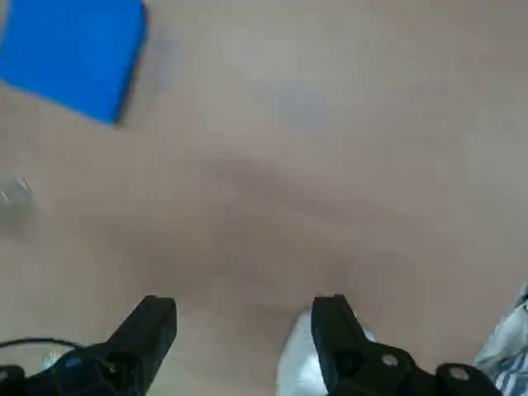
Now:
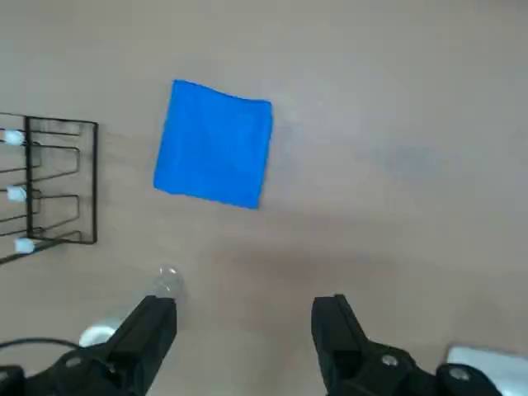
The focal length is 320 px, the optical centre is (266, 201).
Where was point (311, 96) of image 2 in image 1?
[195, 4]
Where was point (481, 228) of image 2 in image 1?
[358, 196]
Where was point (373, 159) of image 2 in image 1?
[255, 95]
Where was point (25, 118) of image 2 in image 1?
out of view
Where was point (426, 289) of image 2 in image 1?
[290, 250]
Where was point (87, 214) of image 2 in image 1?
out of view
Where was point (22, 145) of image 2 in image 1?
out of view
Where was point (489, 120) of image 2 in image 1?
[388, 76]
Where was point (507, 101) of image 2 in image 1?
[412, 57]
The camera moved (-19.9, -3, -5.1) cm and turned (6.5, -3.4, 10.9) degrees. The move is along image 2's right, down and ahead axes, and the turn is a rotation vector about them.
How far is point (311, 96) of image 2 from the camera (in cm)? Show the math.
Match in image 1: (195, 4)
Lens distortion: small
Without the rotation = (195, 4) rotated by (-6.5, 3.4, -10.9) degrees = (188, 67)
Shift in x = 188 − 311 = -123 px
Pixels from centre = 188 − 266 = -78 px
Depth = (focal length × move right − pixels from centre × move ahead) ÷ shift = (320 × (-19.9) − (-78) × (-5.1)) ÷ (-123) = (-6368 − 397.8) ÷ (-123) = -6765.8 ÷ (-123) = 55.0 cm
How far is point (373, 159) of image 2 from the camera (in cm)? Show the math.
Match in image 1: (255, 95)
Lens distortion: small
Without the rotation = (255, 95) rotated by (-6.5, 3.4, -10.9) degrees = (258, 136)
Shift in x = 258 − 373 = -115 px
Pixels from centre = 258 − 266 = -8 px
Depth = (focal length × move right − pixels from centre × move ahead) ÷ shift = (320 × (-19.9) − (-8) × (-5.1)) ÷ (-115) = (-6368 − 40.8) ÷ (-115) = -6408.8 ÷ (-115) = 55.7 cm
